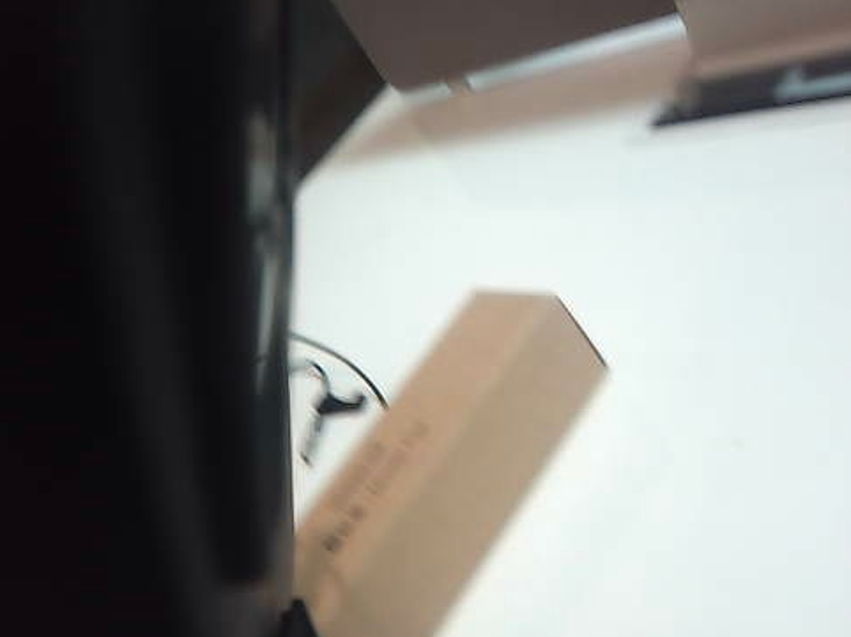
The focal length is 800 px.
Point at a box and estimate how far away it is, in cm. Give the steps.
Pixel: (418, 505)
Edge pixels: (357, 449), (492, 537)
Size in pixels = √((492 - 357)² + (537 - 449)²) = 161 px
Actual size ≈ 8.6 cm
Depth = focal length · actual size / size in pixels = 800 · 8.6 / 161 = 42.7 cm
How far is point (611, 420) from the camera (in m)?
0.451
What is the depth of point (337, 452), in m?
0.589
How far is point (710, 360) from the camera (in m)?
0.439
